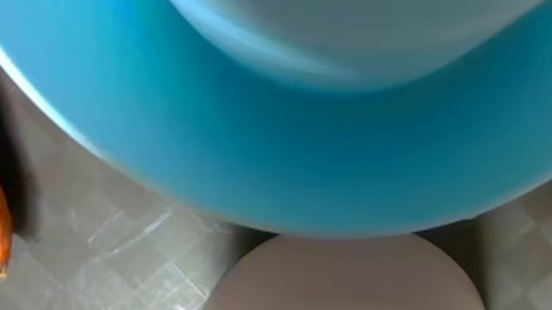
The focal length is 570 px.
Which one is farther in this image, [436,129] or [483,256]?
[483,256]

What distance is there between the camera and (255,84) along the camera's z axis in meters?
0.127

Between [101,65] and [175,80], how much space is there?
0.052 ft

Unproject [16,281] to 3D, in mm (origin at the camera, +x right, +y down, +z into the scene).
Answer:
(-63, 31, 144)

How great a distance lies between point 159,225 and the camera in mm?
139

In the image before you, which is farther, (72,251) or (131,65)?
(72,251)

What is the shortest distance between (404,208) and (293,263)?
1.46 inches

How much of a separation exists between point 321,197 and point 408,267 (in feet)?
0.105

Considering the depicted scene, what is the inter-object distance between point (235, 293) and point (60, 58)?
0.189ft

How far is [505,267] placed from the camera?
13.4cm

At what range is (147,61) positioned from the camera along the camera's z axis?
0.109 metres

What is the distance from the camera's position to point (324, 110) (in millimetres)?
127

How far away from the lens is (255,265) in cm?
12.7

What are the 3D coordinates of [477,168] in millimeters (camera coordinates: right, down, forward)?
(34, 2, 93)

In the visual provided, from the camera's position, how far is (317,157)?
0.359ft

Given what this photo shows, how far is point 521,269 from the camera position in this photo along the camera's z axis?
13.4 cm

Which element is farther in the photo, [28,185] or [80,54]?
[28,185]

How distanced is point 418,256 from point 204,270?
0.053 m

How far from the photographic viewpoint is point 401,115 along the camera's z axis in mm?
119

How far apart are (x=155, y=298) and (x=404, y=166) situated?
0.075 meters

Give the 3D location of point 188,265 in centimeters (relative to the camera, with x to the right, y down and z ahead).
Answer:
(-2.1, 2.7, 14.0)
